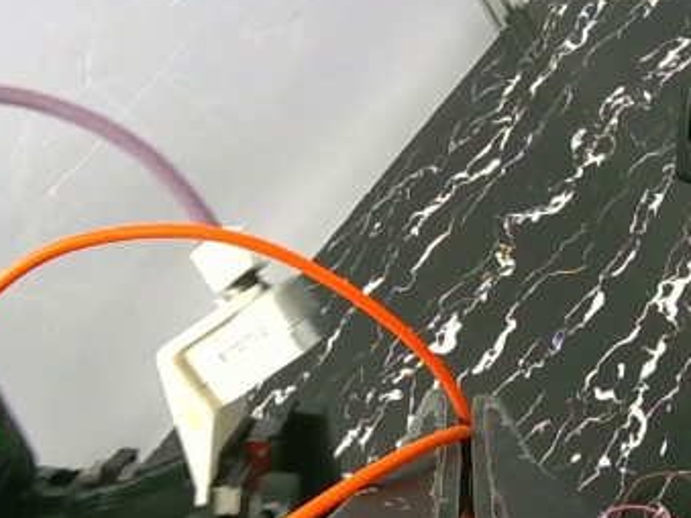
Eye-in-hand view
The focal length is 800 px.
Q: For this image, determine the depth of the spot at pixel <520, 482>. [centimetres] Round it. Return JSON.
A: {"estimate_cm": 10}
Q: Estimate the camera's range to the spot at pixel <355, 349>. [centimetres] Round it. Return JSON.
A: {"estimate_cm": 70}
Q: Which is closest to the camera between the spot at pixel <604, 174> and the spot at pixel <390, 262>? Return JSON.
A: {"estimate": "spot at pixel <604, 174>"}
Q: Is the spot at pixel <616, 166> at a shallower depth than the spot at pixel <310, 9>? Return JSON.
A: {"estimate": true}
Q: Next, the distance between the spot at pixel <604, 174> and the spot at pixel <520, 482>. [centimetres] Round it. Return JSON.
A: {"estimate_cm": 59}
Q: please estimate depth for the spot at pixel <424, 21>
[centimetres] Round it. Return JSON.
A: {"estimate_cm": 92}
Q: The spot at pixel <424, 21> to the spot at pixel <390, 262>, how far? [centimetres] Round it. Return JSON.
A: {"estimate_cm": 32}
